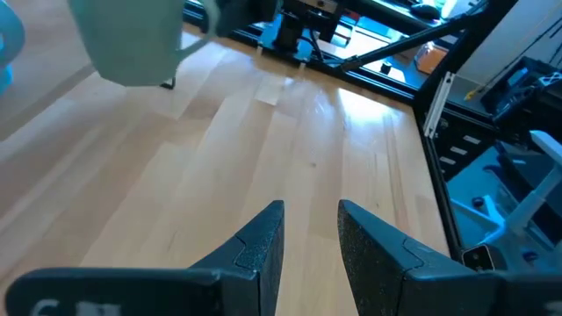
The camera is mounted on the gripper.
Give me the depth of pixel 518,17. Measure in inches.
about 111.1 inches
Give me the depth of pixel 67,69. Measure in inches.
about 9.9 inches
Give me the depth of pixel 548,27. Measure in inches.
about 109.9 inches
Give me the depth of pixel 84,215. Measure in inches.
about 12.6 inches
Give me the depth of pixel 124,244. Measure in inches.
about 12.3 inches
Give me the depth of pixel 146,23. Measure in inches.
about 8.2 inches
